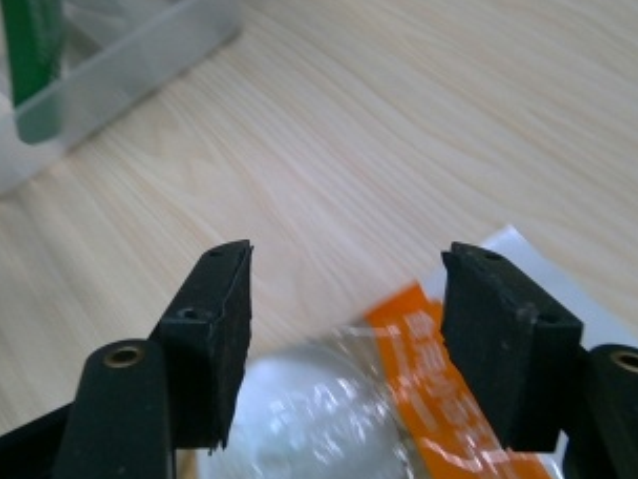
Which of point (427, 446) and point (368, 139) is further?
point (368, 139)

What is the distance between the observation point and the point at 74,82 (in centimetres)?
25.6

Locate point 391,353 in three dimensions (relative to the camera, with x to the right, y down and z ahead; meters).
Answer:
(0.031, 0.049, 0.198)

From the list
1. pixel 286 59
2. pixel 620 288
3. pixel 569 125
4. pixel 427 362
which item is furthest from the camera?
pixel 286 59

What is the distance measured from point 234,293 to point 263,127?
227 millimetres

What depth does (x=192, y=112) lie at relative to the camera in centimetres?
30.4

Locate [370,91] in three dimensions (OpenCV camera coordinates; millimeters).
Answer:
(33, -97, 301)

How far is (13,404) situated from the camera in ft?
0.74

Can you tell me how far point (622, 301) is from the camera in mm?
228

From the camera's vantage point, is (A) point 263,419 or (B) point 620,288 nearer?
(A) point 263,419

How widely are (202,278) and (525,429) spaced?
0.199 feet

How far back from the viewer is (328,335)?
8.67 inches

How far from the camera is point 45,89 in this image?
0.809 ft

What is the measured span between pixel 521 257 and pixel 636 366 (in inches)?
7.28

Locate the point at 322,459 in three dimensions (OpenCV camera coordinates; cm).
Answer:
(0.1, 8.5, 17.5)

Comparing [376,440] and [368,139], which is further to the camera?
[368,139]

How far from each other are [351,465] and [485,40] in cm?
28.0

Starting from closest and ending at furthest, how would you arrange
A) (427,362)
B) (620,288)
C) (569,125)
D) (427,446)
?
(427,446) → (427,362) → (620,288) → (569,125)

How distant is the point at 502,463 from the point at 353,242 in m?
0.13

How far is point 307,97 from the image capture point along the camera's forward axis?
30.2 centimetres

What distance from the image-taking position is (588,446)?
2.62 inches

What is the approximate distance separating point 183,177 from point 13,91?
99mm

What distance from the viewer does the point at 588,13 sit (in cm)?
31.7
